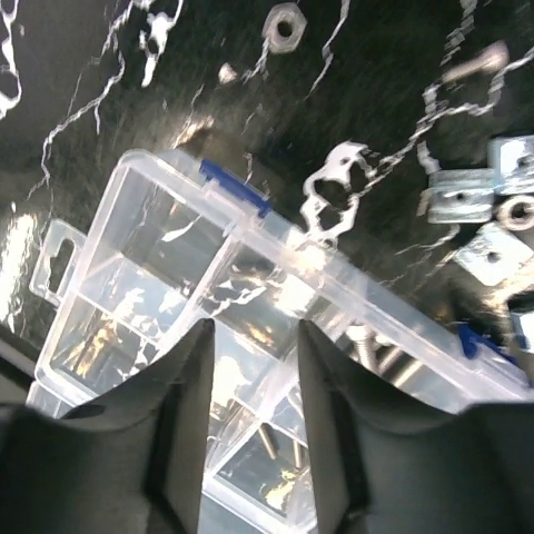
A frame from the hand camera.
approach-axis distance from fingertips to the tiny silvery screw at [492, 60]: 6.4 cm.
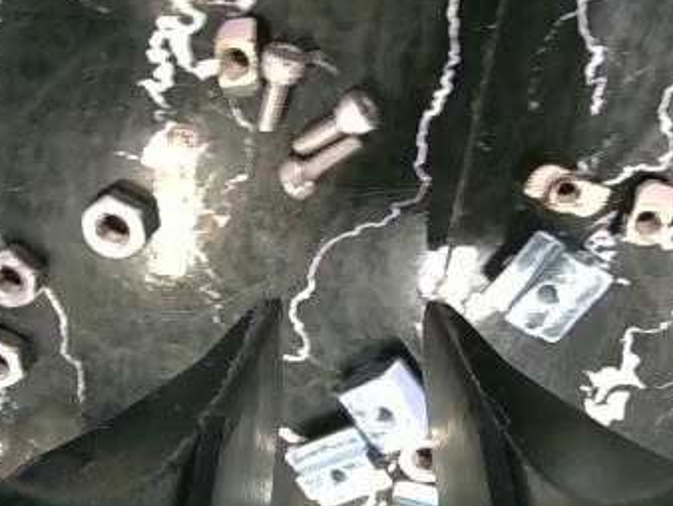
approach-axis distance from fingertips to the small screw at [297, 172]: 2.7 cm.
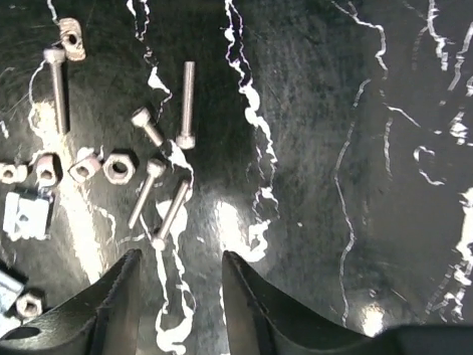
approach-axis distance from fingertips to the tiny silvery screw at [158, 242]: 2.7 cm.
